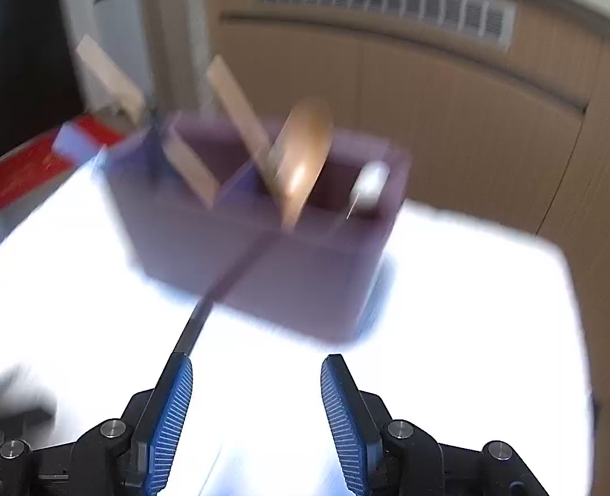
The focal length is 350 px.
The wooden spoon at (302, 162) closer than the purple utensil caddy at (271, 247)?
No
Ranking the spot at pixel (503, 324) and the spot at pixel (235, 450) by distance from the camera, which comes out farther?
As for the spot at pixel (503, 324) and the spot at pixel (235, 450), the farther away is the spot at pixel (503, 324).
is the black-handled metal spoon at (205, 310) nearer to camera compared to the spot at pixel (247, 228)
No
Could you check which is nearer to the camera, the spot at pixel (352, 155) or the spot at pixel (100, 124)?
Of the spot at pixel (352, 155) and the spot at pixel (100, 124), the camera is closer to the spot at pixel (352, 155).
Who's farther from the camera here, the spot at pixel (301, 350) or the spot at pixel (318, 416)?
Of the spot at pixel (301, 350) and the spot at pixel (318, 416), the one farther from the camera is the spot at pixel (301, 350).
